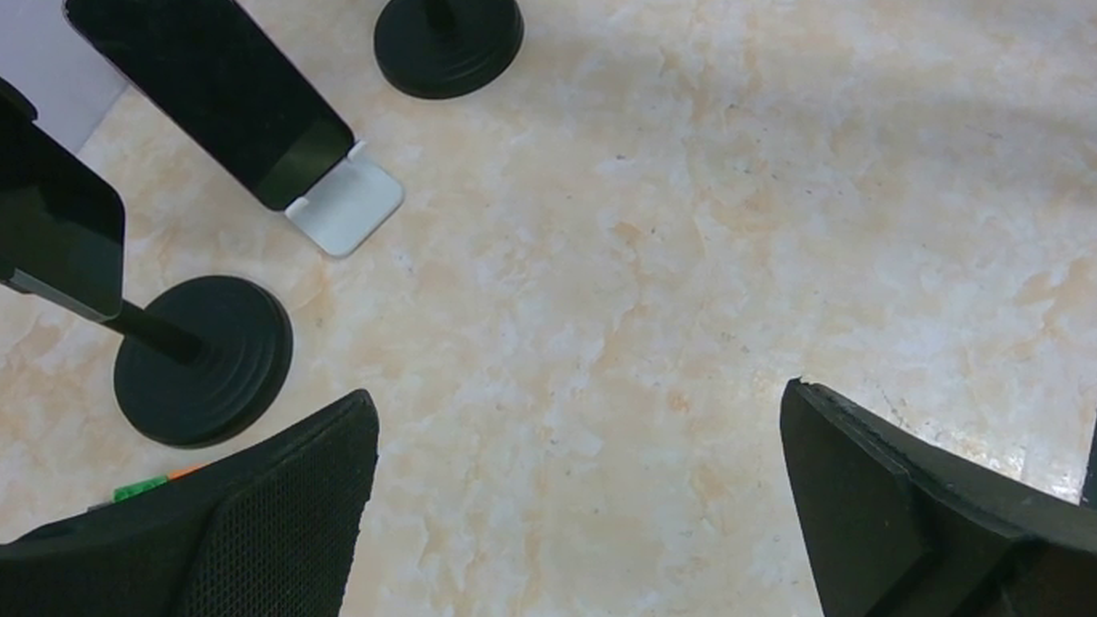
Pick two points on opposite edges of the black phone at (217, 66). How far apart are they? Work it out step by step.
Actual size: about 6.9 cm
Edges: (167, 112), (260, 27)
Apparent size = sqrt((260 - 167)^2 + (112 - 27)^2) = 126 px
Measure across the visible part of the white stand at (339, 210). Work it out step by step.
Actual size: about 6.5 cm
Edges: (311, 238), (382, 170)
Apparent size = sqrt((382 - 311)^2 + (238 - 170)^2) = 98 px
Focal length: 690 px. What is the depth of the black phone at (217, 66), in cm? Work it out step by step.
Distance from the camera = focal length * actual size / apparent size = 690 * 6.9 / 126 = 37.8 cm
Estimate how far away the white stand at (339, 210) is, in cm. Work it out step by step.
Distance from the camera = focal length * actual size / apparent size = 690 * 6.5 / 98 = 45.8 cm
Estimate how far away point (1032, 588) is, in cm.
7.0
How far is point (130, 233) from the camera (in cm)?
49.1
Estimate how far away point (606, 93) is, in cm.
48.4
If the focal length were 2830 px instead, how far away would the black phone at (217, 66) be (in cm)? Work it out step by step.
Distance from the camera = focal length * actual size / apparent size = 2830 * 6.9 / 126 = 155.0 cm
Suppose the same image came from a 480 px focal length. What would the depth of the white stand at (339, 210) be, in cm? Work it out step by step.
Distance from the camera = focal length * actual size / apparent size = 480 * 6.5 / 98 = 31.8 cm
